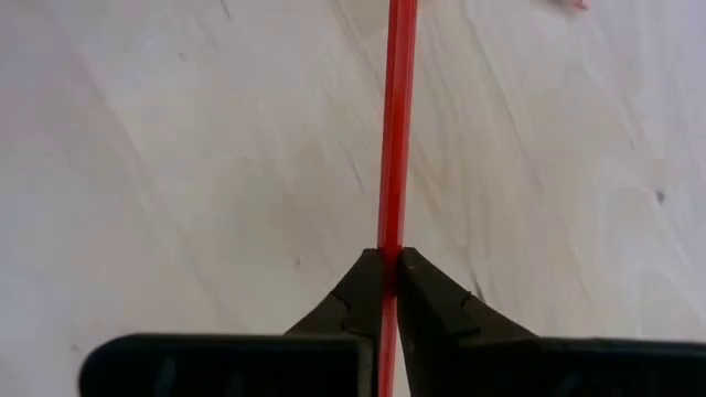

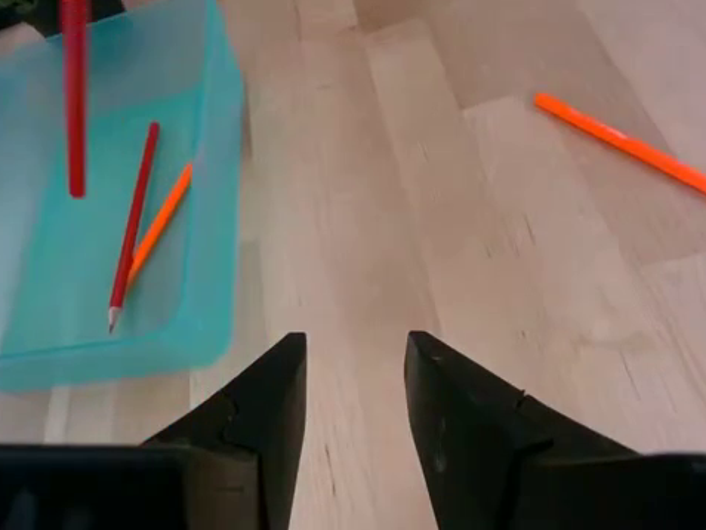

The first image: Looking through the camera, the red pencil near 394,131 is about 9.1 cm away.
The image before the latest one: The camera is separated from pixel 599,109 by 14.3 cm.
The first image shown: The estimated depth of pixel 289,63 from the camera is 13.7 cm.
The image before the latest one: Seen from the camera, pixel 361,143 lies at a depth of 14.1 cm.
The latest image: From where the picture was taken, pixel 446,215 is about 27.6 cm away.
